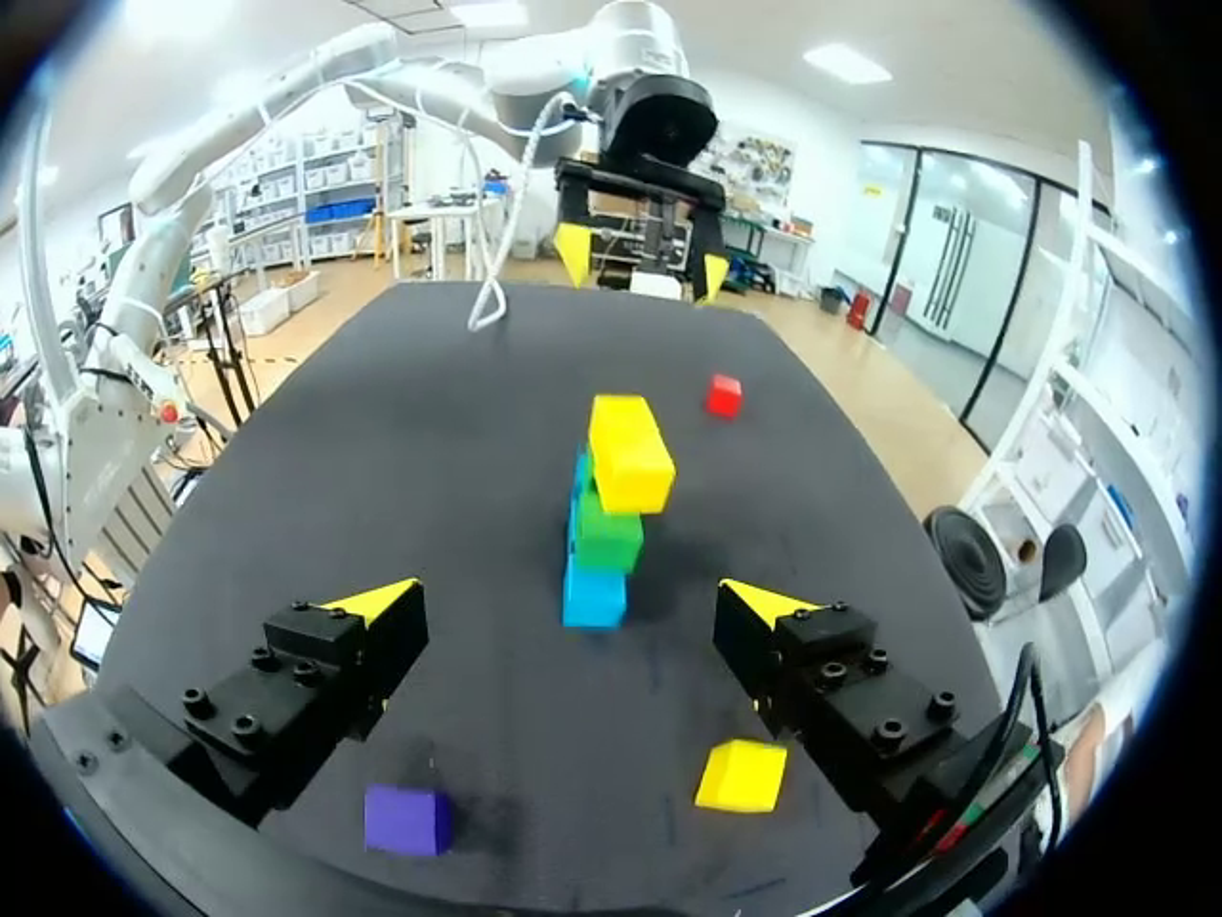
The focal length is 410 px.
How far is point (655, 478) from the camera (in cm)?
18.6
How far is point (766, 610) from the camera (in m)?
0.081
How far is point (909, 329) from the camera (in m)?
3.126
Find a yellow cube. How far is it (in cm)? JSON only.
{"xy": [634, 467], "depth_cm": 18.3}
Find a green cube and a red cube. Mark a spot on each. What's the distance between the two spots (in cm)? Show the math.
Green cube: at (608, 539), depth ≈ 18.8 cm
Red cube: at (722, 402), depth ≈ 38.5 cm
Gap in the image plane ≈ 15.4 cm
Depth gap = 38.5 - 18.8 = 19.7 cm
Straight-line distance = √(gap in the image plane² + depth gap²) = √(15.4² + 19.7²) = 25.0 cm
